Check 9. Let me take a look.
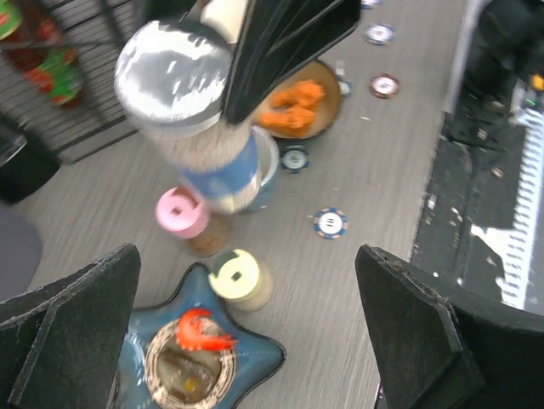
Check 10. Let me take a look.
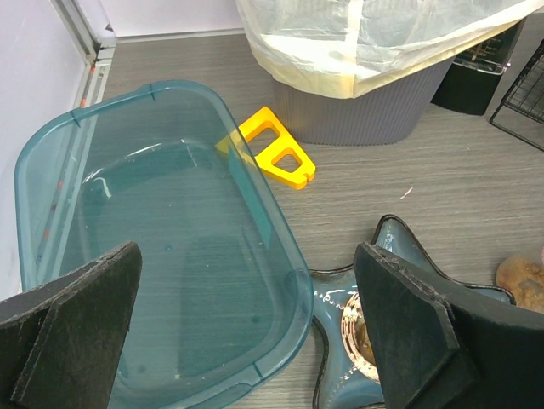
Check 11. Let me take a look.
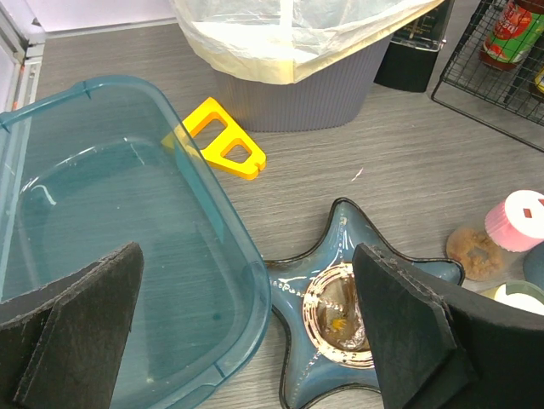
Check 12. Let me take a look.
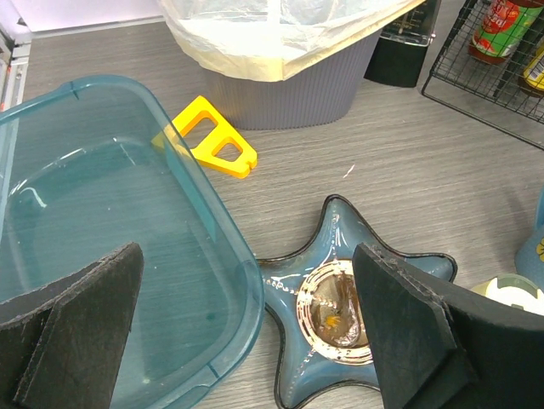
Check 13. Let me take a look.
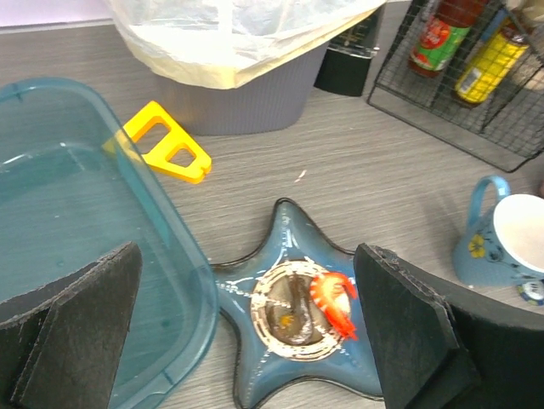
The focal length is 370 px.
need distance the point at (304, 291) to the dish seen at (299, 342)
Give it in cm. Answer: 5.2
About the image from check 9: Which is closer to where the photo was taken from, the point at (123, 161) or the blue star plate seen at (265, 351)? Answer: blue star plate seen at (265, 351)
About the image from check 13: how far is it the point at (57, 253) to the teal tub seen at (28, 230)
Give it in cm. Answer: 4.6
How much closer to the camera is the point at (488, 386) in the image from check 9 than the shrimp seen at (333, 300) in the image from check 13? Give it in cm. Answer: 32.0
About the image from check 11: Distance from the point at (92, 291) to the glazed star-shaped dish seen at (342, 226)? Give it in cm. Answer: 32.3
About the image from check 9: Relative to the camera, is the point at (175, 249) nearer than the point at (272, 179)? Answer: nope
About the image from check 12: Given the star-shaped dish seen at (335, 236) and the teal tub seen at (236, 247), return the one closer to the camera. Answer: teal tub
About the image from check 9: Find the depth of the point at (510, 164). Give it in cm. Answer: 46.8
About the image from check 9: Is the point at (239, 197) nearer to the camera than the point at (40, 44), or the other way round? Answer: point at (239, 197)
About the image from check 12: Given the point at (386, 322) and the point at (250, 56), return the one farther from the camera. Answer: point at (250, 56)
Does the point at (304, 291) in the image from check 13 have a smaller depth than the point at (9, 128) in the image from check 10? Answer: yep
